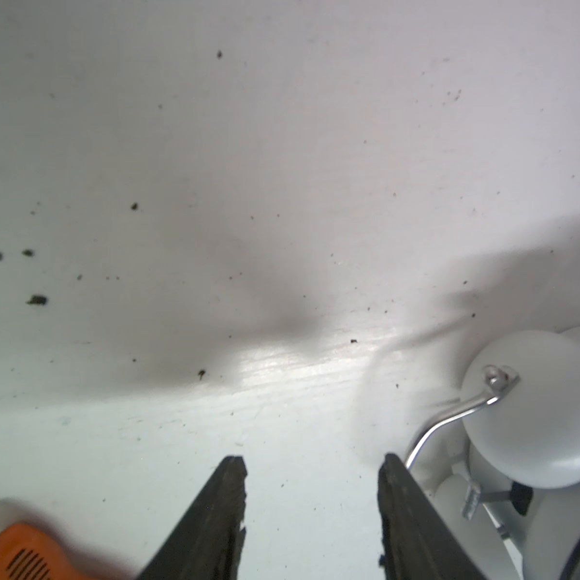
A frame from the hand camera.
Depth estimate for the screwdriver at (20, 552), please. Reply in plain English. 10.6 cm from the camera.
What left/right and up/down correction puts the bell at (542, 412) dead ahead of the jaws? Reply in plain English. Roughly 7.3 cm to the right and 0.8 cm up.
State the lateral offset of the screwdriver at (20, 552) with respect to the gripper tips. Reply in plain English. Around 9.6 cm to the left.
Give the along-axis distance from the fingertip plane to the bell at (542, 412). Reply in plain English. 1.3 cm or so.
wrist camera vertical offset from the gripper's centerline to the screwdriver at (20, 552)
Reply in plain English. I'd say 3.3 cm down.
